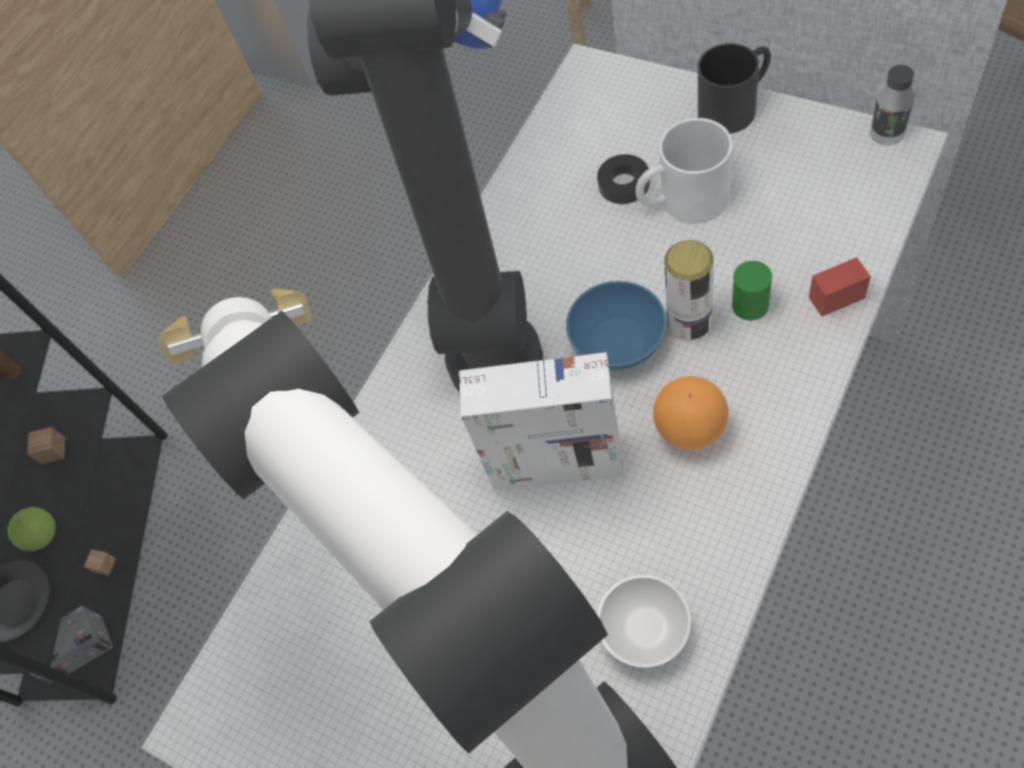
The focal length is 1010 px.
Query: What's the difference between how far the mug at x=693, y=155 is and how far the can at x=689, y=289 is from the camera?
Options: 4 inches | 14 inches | 7 inches
Result: 7 inches
Query: How far does the bottle at x=893, y=106 sit from the mug at x=693, y=155?
Options: 10 inches | 17 inches | 30 inches | 5 inches
Result: 10 inches
Query: Give the 3D distance separating the can at x=689, y=289 and the spot at x=582, y=369.
Options: 14 inches | 24 inches | 8 inches
Result: 8 inches
Query: does the camera sit more than 40 inches from the spot at x=877, y=330
Options: Yes | No
Result: Yes
Query: distance camera the spot at x=366, y=644
Options: 43 inches | 74 inches | 25 inches
Result: 43 inches
Query: For this image, is the camera closer to the bottle at x=893, y=106 or not, when compared with the spot at x=454, y=236?
Options: No | Yes
Result: No
Query: Can you tell if the spot at x=501, y=453 is more than 98 inches away from the camera?
Options: Yes | No
Result: No
